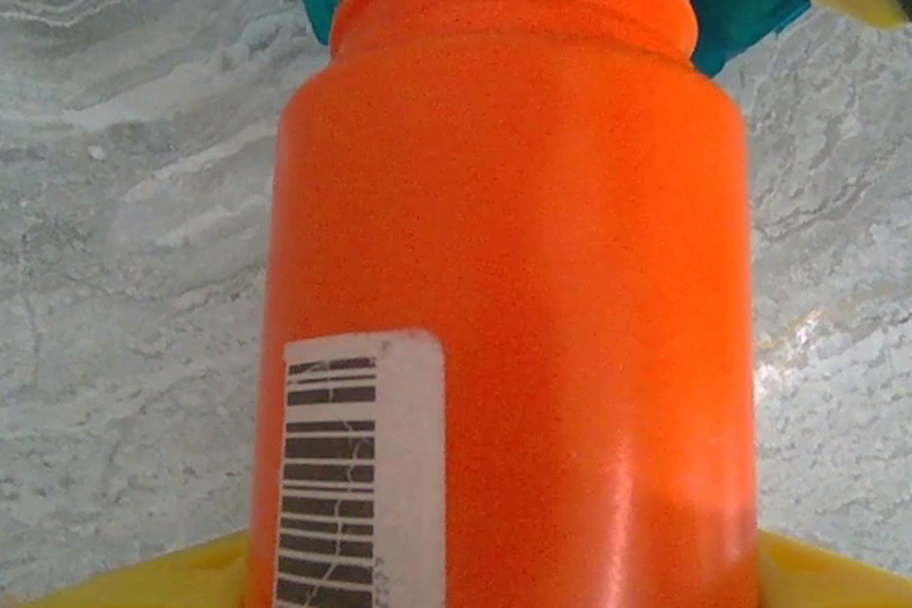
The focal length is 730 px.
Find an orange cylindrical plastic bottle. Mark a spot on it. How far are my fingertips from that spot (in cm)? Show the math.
Where the fingertips would meet: at (497, 569), depth ~ 9.3 cm
Orange cylindrical plastic bottle: at (516, 315), depth ~ 5.9 cm
Ahead = object depth - fingertip depth = 5.9 - 9.3 = -3.4 cm
Right of the fingertips ~ 0.1 cm
Down from the fingertips ~ -3.4 cm
Distance = sqrt(ahead**2 + right**2 + down**2) = sqrt((-3.4)**2 + 0.1**2 + (-3.4)**2) = 4.8 cm
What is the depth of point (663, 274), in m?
0.063
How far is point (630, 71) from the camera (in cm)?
6.4
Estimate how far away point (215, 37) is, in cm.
13.1
